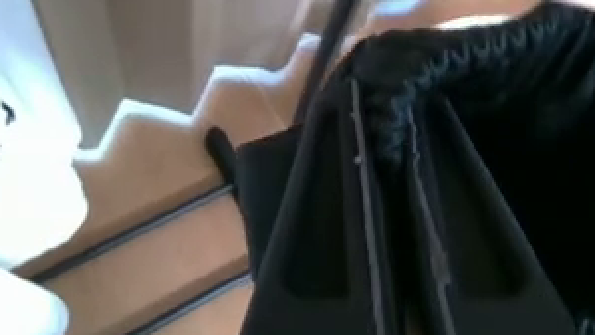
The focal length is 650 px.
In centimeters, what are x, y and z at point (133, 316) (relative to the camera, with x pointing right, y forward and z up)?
(-28.5, 115.5, -26.0)

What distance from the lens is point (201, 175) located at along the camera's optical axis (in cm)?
127.1

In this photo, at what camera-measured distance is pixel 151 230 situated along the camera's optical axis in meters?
1.218

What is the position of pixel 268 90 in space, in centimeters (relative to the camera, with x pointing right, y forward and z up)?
(-5.9, 136.2, 16.6)

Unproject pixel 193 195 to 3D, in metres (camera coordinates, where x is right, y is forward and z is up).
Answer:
(-0.198, 1.255, -0.052)

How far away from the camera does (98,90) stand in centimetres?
115.0

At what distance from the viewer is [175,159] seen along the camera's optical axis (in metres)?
1.277

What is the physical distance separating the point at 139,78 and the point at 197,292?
404mm

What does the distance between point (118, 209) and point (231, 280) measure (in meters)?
0.251

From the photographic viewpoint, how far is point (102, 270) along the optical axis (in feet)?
3.863

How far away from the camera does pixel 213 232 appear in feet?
4.041

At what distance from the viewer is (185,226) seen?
1.229 meters

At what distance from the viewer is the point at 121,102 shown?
1259mm

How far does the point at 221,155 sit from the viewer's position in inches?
49.93
